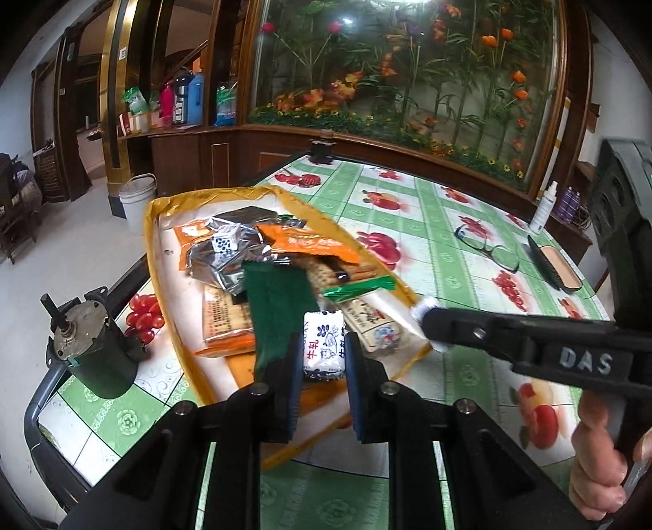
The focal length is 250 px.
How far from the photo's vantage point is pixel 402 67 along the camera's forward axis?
0.926 metres

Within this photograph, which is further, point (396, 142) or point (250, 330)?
point (396, 142)

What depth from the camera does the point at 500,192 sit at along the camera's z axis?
3.679 feet

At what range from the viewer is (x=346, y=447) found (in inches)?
5.43

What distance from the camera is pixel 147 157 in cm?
147.6

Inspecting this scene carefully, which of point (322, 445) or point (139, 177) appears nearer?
point (322, 445)

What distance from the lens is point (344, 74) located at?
1004 millimetres

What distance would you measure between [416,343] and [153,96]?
2.225 m

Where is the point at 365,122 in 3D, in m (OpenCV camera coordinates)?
(0.227, -0.835, 1.179)

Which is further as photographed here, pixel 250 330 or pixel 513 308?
pixel 513 308

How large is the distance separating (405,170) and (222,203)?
1170 mm

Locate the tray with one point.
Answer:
(153,228)

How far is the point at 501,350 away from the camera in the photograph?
0.082 m

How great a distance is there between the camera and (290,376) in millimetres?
88

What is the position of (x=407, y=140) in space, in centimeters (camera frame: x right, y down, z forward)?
(45.6, -73.3, 118.2)

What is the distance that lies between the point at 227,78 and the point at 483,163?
1633 millimetres

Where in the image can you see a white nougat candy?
[324,351]

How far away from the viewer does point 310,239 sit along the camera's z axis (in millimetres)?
189

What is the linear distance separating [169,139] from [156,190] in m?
0.450
